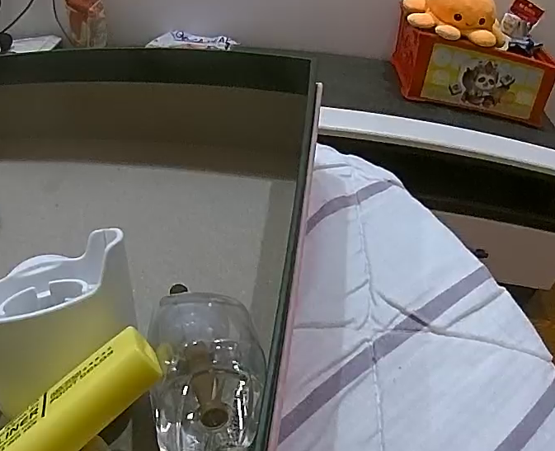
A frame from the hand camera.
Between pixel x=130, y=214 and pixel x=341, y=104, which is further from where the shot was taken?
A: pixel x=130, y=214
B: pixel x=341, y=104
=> B
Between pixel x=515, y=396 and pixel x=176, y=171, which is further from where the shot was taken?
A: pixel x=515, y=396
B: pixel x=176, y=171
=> B
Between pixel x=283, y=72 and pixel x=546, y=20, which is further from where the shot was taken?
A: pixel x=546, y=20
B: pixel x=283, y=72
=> A
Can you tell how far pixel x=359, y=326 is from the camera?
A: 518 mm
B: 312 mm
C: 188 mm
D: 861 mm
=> C
